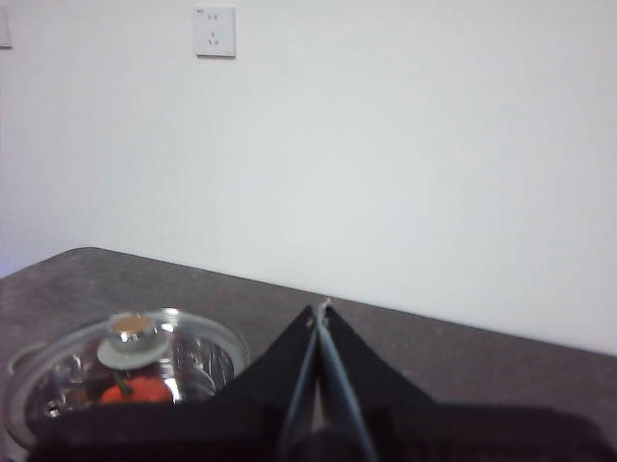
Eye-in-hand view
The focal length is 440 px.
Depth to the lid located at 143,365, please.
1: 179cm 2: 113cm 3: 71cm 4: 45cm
4
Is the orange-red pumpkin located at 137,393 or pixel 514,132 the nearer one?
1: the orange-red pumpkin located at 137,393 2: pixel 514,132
1
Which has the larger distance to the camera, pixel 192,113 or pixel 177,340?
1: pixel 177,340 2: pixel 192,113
2
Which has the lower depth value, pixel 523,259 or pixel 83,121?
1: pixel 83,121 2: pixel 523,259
2
